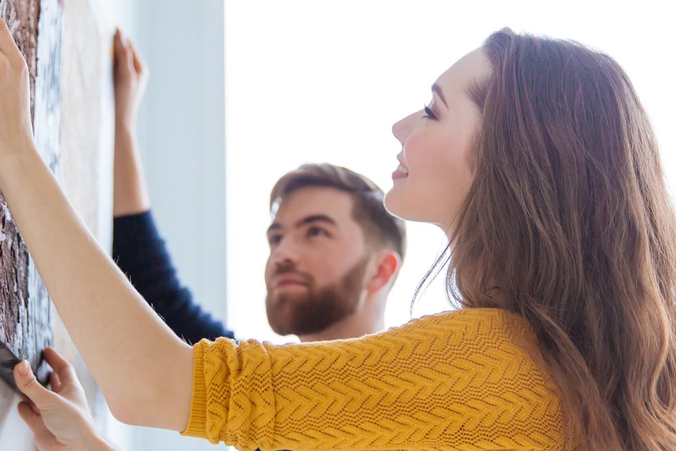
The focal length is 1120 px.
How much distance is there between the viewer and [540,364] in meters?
1.10

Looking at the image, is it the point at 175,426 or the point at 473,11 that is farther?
the point at 473,11

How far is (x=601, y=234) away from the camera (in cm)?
121

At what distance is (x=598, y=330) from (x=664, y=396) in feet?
0.44

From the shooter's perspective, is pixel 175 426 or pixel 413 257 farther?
pixel 413 257

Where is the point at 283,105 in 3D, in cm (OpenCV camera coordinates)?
(-12, -26, 241)

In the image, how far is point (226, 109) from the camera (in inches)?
94.7

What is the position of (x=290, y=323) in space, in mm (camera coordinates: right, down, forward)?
(-86, 178, 2033)

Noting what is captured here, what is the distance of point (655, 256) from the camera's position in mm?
1250

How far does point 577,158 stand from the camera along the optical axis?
123 centimetres

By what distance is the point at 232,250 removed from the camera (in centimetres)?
233

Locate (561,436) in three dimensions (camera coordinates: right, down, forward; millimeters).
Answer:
(220, 207, 1111)

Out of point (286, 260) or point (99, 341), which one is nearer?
point (99, 341)

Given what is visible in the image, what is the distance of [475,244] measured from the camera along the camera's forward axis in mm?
1213

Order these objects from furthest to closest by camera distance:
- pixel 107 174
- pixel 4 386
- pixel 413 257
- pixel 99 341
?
1. pixel 413 257
2. pixel 107 174
3. pixel 4 386
4. pixel 99 341

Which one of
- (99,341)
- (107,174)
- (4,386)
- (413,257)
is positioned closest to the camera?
(99,341)

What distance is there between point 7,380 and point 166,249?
74cm

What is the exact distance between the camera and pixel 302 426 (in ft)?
3.23

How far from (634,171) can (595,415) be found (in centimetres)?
30

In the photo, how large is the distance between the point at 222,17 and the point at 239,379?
5.20ft

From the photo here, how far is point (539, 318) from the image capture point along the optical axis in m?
1.13

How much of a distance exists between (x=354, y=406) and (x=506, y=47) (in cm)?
51

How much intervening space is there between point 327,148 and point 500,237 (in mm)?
1205
